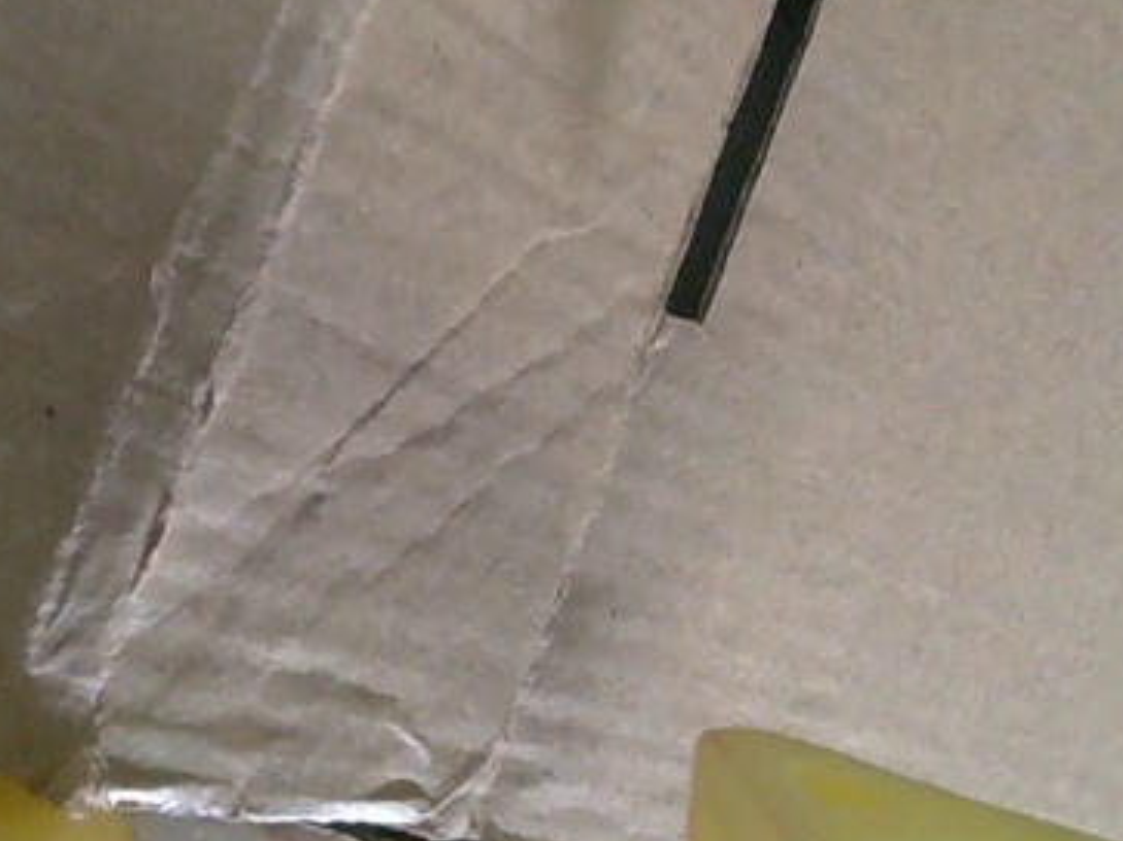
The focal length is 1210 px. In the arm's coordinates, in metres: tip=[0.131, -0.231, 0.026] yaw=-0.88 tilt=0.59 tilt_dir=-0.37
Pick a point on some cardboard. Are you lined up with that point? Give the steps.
Cardboard: pixel (211, 54)
Where the gripper would land: (331, 725)
Error right in the picture ≈ -0.008 m
Error up in the picture ≈ 0.057 m
Picture right, in the arm's axes = (cos(yaw), sin(yaw)) = (cos(-0.88), sin(-0.88)) = (0.637, -0.771)
Picture up, in the arm's axes = (-sin(yaw), cos(yaw)) = (0.771, 0.637)
Move = error right × picture right + error up × picture up = -0.008 × (0.637, -0.771) + 0.057 × (0.771, 0.637) = (0.039, 0.042) m
New position = tip + move = (0.131, -0.231) + (0.039, 0.042) = (0.170, -0.189) m
Length of the move = √(0.039² + 0.042²) = 0.057 m
Lined up (within 0.02 m)? 0.057 ≥ 0.02, so no
